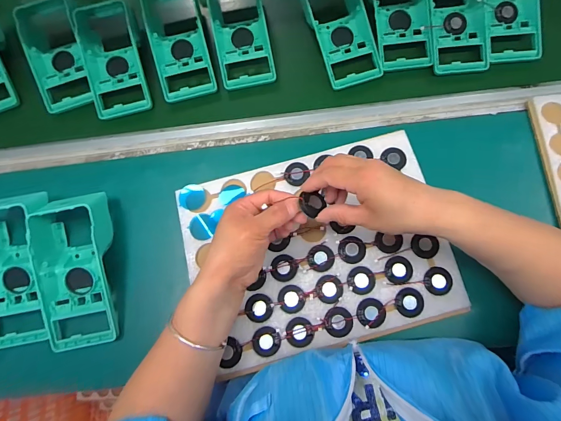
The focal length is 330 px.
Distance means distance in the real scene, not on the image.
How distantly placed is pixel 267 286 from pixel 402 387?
0.639 feet

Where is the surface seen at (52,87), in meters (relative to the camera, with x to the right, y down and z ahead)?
(-0.350, -0.191, 0.549)

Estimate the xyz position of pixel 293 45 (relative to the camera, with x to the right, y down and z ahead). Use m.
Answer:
(0.023, -0.268, 0.539)

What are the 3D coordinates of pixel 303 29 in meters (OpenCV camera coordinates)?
(0.040, -0.297, 0.543)

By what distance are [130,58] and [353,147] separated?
0.369m

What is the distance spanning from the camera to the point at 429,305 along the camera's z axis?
1.264 feet

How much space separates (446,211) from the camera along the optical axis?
28.7 cm

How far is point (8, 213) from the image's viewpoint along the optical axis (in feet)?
1.641

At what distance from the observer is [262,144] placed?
48.5 cm

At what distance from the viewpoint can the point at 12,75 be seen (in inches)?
22.17

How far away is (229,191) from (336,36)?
291mm

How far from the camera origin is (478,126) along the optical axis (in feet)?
1.480

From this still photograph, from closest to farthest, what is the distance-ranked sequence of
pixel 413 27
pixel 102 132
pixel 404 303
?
pixel 404 303, pixel 413 27, pixel 102 132

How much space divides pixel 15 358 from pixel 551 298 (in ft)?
2.054

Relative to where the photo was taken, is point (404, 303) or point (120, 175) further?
point (120, 175)

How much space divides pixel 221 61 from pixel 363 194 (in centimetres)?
34.4

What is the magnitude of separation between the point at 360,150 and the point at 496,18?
1.011 feet

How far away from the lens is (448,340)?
12.94 inches

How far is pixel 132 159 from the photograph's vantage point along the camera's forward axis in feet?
1.658

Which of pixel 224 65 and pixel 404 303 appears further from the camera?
pixel 224 65

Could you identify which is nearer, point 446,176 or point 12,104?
point 446,176

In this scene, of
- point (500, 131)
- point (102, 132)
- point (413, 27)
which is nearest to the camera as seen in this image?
point (500, 131)

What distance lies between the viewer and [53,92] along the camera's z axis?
0.552 meters
